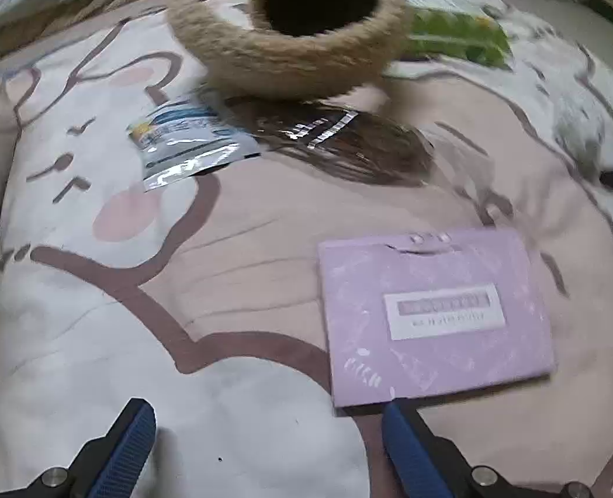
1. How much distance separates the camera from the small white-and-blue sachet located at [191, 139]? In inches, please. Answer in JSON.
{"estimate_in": 7.8}
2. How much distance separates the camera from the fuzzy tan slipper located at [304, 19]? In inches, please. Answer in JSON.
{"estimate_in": 10.1}
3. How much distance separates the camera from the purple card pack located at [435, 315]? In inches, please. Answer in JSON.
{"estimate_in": 5.3}
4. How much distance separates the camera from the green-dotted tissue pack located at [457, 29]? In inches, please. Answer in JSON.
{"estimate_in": 10.6}
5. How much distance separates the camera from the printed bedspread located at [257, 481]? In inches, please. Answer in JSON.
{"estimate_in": 4.1}
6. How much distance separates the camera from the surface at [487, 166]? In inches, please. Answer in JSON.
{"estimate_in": 7.8}
